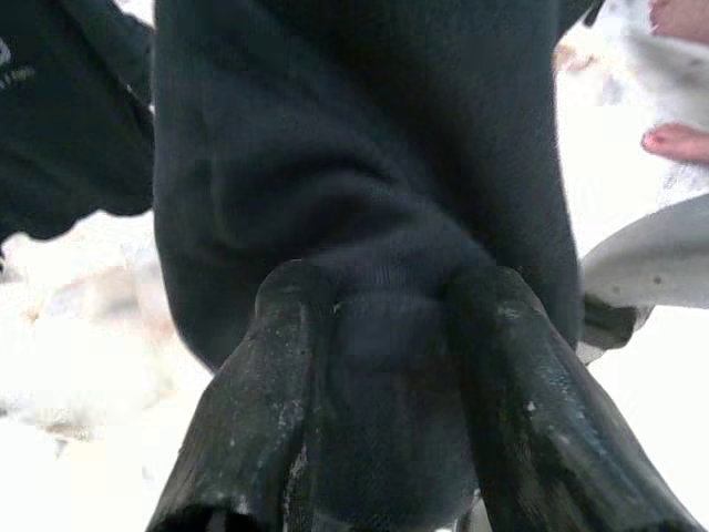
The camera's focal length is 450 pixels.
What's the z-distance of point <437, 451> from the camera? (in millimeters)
91 mm
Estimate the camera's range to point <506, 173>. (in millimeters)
90 mm
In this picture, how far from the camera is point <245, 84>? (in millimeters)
97 mm
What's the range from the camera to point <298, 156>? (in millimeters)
98 mm
